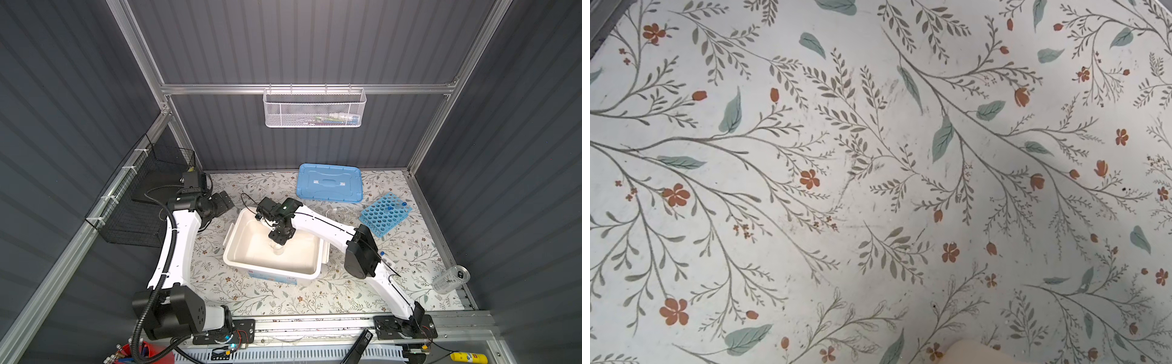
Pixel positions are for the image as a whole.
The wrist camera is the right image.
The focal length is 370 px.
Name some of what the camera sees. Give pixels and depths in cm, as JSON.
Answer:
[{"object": "floral tabletop", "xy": [799, 150], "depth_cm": 30.3}]

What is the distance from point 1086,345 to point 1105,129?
20.0 centimetres

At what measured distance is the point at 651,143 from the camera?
0.942 ft

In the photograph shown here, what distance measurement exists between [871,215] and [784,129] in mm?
90

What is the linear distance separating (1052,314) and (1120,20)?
0.943 ft

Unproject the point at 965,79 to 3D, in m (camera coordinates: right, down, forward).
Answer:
(0.077, -0.083, 0.333)

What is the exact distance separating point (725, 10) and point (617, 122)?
0.11m

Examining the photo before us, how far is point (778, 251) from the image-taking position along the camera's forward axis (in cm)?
29.1

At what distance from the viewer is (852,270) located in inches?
11.72

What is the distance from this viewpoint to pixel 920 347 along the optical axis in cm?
29.9

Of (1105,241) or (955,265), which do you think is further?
(1105,241)

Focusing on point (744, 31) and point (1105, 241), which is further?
point (1105, 241)

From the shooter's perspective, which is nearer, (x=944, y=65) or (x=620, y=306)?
(x=620, y=306)

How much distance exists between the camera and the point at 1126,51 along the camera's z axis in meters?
0.37

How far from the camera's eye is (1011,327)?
31.3 centimetres

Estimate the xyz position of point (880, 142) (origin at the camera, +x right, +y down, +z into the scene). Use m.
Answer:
(0.002, -0.029, 0.314)

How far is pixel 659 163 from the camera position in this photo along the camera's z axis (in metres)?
0.29

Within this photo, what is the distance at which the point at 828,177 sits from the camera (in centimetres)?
30.3
